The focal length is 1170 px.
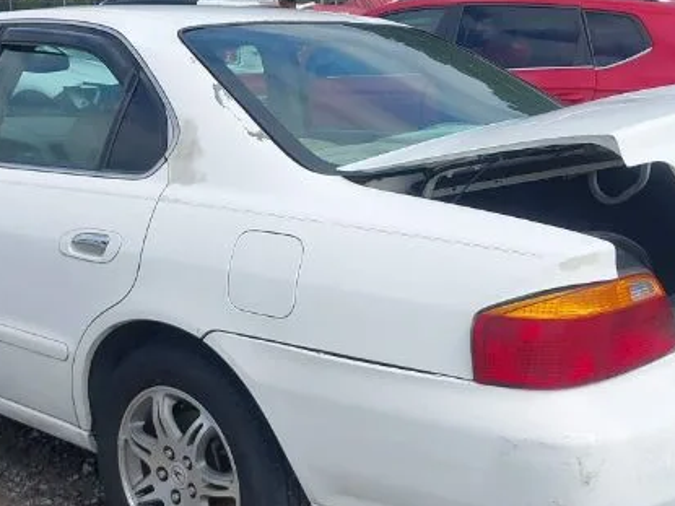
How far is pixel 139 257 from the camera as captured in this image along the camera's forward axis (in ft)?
10.3

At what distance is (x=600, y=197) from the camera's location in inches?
136

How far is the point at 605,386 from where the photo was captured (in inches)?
101

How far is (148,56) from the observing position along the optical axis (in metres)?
3.41

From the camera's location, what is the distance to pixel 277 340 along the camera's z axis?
111 inches

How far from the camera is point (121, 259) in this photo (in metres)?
3.18

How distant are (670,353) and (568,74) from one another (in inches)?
224

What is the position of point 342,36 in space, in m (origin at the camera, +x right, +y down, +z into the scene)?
(0.01, -0.71, 3.91)

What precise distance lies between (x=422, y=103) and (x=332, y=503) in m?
1.40

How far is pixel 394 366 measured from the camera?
2.64 meters

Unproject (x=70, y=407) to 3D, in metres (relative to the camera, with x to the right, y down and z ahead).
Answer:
(-0.80, 0.46, 3.46)

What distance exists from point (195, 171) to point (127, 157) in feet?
1.05

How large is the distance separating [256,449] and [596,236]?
986 millimetres

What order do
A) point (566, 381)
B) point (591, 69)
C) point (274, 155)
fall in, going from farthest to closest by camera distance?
point (591, 69) > point (274, 155) > point (566, 381)

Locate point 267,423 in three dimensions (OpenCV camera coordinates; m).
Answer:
(-0.18, 0.43, 2.94)

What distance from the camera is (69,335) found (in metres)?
3.35

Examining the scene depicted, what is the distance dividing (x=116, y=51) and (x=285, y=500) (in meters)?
1.46

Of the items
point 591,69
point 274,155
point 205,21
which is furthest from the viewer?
point 591,69

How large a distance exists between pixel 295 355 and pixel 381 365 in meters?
0.24

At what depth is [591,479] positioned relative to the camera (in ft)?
8.16

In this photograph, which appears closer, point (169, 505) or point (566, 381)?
point (566, 381)

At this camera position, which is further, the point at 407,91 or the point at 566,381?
the point at 407,91

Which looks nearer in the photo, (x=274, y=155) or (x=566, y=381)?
(x=566, y=381)
